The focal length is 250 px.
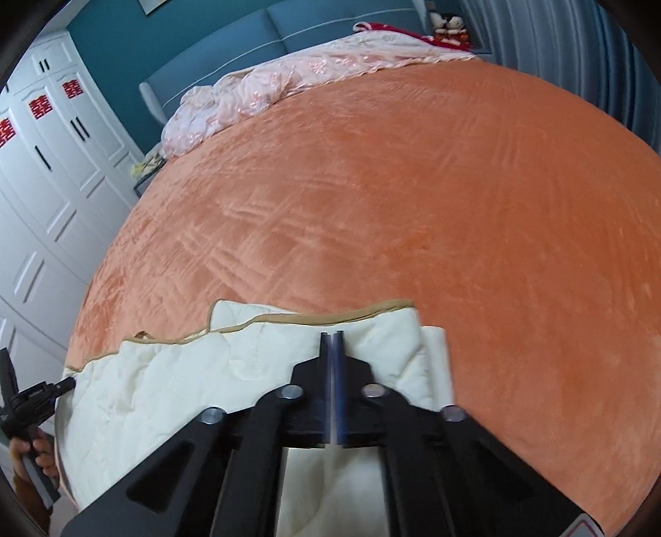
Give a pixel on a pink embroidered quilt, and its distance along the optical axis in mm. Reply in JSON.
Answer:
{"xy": [264, 91], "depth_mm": 905}

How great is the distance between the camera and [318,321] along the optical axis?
7.26 inches

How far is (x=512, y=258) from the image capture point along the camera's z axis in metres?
0.19

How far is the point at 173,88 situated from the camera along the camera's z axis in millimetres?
1065

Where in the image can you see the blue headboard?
(330, 29)

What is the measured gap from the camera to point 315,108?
0.65 metres

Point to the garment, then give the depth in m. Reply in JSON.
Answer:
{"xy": [186, 379], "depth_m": 0.206}

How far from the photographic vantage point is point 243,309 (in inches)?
9.22

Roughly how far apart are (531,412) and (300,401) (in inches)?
6.23

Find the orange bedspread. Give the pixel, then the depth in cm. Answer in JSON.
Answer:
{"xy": [413, 186], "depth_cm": 29.1}

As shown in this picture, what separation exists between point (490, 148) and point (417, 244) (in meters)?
0.23

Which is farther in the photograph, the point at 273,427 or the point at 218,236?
the point at 218,236

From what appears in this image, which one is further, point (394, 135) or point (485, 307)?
point (394, 135)

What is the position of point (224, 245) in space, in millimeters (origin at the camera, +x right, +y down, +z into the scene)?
(-158, -47, 356)

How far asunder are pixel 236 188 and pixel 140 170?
1670 millimetres

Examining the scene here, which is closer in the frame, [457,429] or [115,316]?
[457,429]

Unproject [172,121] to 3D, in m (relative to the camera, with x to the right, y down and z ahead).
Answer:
(-0.927, -0.913, 1.069)

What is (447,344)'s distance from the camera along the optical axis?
0.17 m

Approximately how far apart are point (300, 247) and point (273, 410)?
0.24m

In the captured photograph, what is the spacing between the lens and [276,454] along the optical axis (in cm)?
5.3

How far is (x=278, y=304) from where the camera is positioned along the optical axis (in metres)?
0.26
